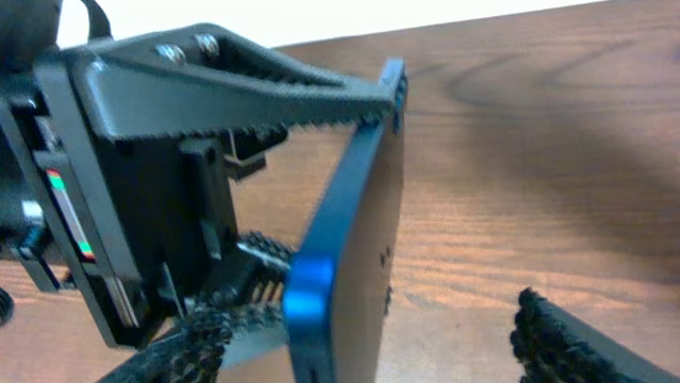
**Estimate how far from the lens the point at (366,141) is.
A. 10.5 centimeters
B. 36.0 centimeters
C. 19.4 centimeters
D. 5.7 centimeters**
A

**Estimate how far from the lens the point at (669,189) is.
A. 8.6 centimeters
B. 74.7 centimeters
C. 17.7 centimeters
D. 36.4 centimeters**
D

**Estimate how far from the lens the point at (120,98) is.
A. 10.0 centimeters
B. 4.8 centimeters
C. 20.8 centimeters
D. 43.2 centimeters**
A

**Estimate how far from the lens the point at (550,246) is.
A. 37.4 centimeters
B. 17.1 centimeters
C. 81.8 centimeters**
A

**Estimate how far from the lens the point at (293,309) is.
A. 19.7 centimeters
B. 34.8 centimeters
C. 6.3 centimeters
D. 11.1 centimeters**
C

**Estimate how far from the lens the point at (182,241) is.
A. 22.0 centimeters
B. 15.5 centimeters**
B

